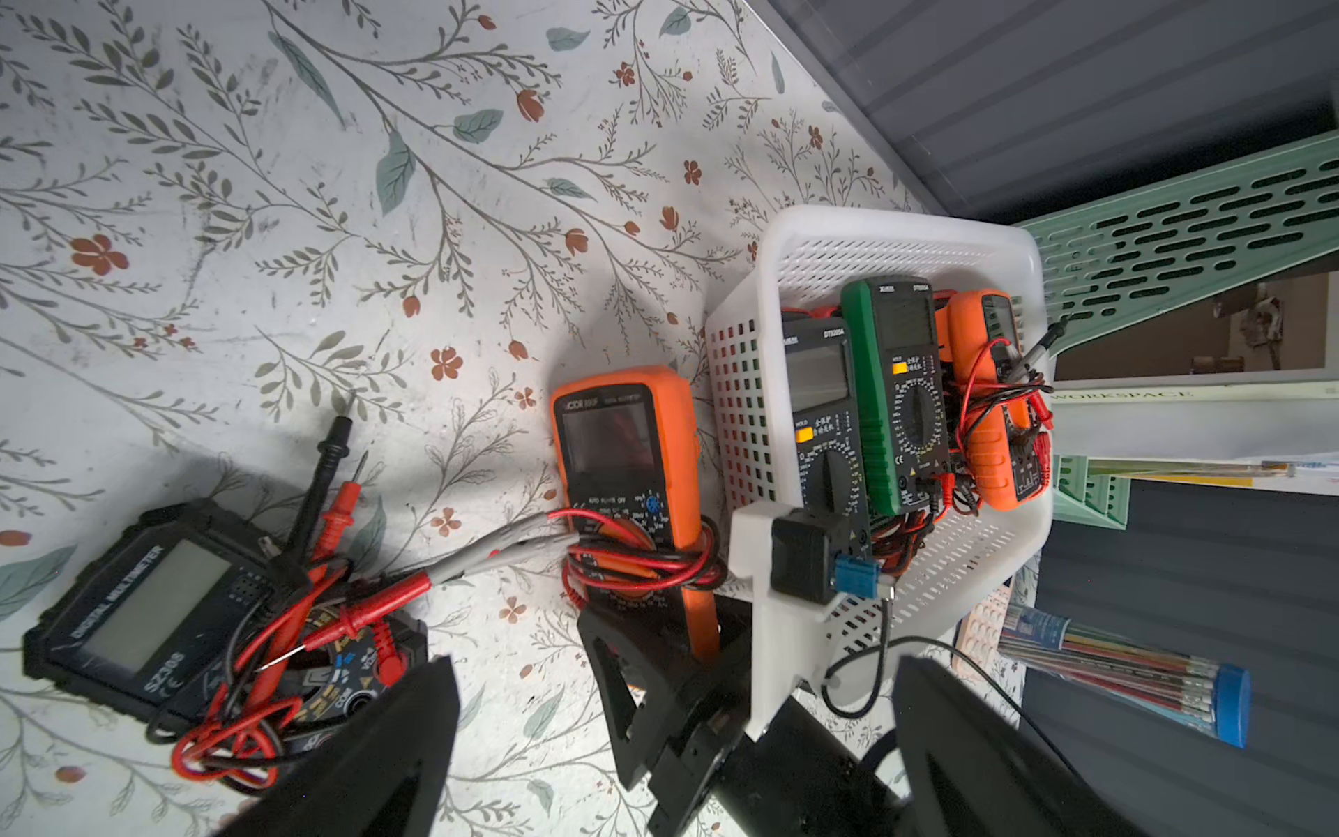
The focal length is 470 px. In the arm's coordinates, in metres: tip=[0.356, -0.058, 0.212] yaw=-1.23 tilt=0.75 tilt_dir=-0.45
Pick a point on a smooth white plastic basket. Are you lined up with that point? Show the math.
Smooth white plastic basket: at (825, 245)
Going straight down, the gripper lands at: (472, 528)
Error right in the image: about 0.175 m
Error up in the image: about 0.150 m
Image right, in the arm's axes = (cos(yaw), sin(yaw)) = (cos(-1.23), sin(-1.23)) = (0.334, -0.942)
Image up, in the arm's axes = (-sin(yaw), cos(yaw)) = (0.942, 0.334)
Move = error right * image right + error up * image up = 0.175 * (0.334, -0.942) + 0.150 * (0.942, 0.334) = (0.200, -0.115) m
Target = tip + move = (0.356, -0.058) + (0.200, -0.115) = (0.556, -0.173) m
Distance to move = sqrt(0.200^2 + (-0.115)^2) = 0.231 m
Lined up (within 0.02 m)? 0.231 >= 0.02, so no
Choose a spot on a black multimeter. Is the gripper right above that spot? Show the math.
Black multimeter: at (127, 643)
Going straight down, the gripper lands at: (472, 528)
Error right in the image: about -0.123 m
Error up in the image: about -0.023 m
Image right, in the arm's axes = (cos(yaw), sin(yaw)) = (cos(-1.23), sin(-1.23)) = (0.334, -0.942)
Image up, in the arm's axes = (-sin(yaw), cos(yaw)) = (0.942, 0.334)
Move = error right * image right + error up * image up = -0.123 * (0.334, -0.942) + (-0.023) * (0.942, 0.334) = (-0.063, 0.108) m
Target = tip + move = (0.356, -0.058) + (-0.063, 0.108) = (0.293, 0.050) m
Distance to move = sqrt((-0.063)^2 + 0.108^2) = 0.125 m
Lined up (within 0.02 m)? 0.125 >= 0.02, so no
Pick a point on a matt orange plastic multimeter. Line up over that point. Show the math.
Matt orange plastic multimeter: at (625, 420)
Going straight down, the gripper lands at: (472, 528)
Error right in the image: about 0.056 m
Error up in the image: about 0.053 m
Image right, in the arm's axes = (cos(yaw), sin(yaw)) = (cos(-1.23), sin(-1.23)) = (0.334, -0.942)
Image up, in the arm's axes = (-sin(yaw), cos(yaw)) = (0.942, 0.334)
Move = error right * image right + error up * image up = 0.056 * (0.334, -0.942) + 0.053 * (0.942, 0.334) = (0.069, -0.035) m
Target = tip + move = (0.356, -0.058) + (0.069, -0.035) = (0.425, -0.093) m
Distance to move = sqrt(0.069^2 + (-0.035)^2) = 0.077 m
Lined up before moving (within 0.02 m)? 0.077 >= 0.02, so no
